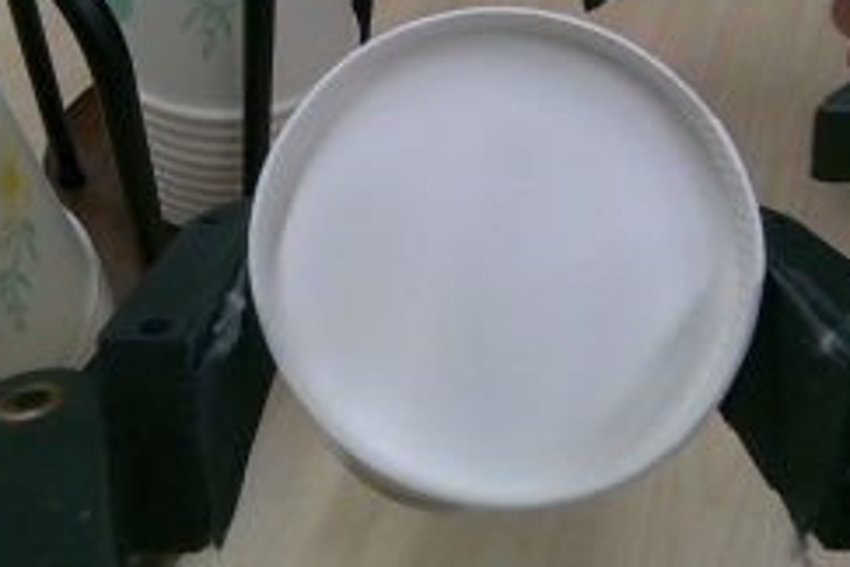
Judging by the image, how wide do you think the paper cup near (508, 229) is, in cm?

5.1 cm

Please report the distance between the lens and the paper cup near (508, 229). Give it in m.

0.079 m

